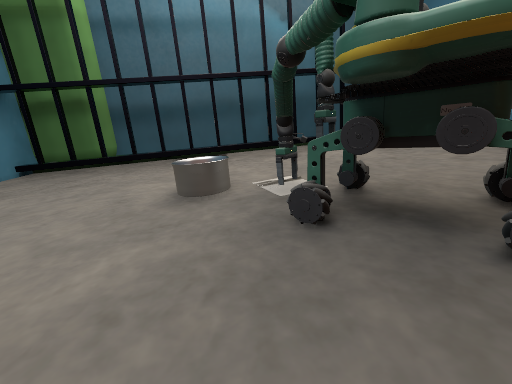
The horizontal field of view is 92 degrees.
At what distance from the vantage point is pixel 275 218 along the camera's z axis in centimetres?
77.5

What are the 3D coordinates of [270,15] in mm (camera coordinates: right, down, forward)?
(174, -2115, 2972)

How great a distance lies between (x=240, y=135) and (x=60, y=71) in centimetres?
201.2

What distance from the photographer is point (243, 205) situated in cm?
93.3

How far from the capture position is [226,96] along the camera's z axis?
10.158 ft

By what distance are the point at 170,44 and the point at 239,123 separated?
117.3 centimetres

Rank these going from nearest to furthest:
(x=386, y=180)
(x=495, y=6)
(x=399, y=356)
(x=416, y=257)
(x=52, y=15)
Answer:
1. (x=399, y=356)
2. (x=495, y=6)
3. (x=416, y=257)
4. (x=386, y=180)
5. (x=52, y=15)

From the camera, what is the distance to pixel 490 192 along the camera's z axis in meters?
0.760

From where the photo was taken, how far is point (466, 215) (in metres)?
0.674

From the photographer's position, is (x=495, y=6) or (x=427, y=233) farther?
(x=427, y=233)

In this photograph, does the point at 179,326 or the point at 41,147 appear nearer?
the point at 179,326

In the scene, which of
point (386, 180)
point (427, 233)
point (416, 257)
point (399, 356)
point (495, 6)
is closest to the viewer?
point (399, 356)

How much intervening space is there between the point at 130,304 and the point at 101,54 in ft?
10.686

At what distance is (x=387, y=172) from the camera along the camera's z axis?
1261 millimetres

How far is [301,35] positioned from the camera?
660 mm

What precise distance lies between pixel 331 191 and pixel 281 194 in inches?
8.02

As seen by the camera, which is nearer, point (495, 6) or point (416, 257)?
point (495, 6)

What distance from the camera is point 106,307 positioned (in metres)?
0.433

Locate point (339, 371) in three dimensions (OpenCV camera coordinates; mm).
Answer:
(97, 208, 287)

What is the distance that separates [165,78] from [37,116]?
4.789ft

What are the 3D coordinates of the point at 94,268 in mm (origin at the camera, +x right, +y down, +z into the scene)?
(-370, 175, 569)

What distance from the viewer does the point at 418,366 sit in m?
0.285

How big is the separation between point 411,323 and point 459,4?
486 mm
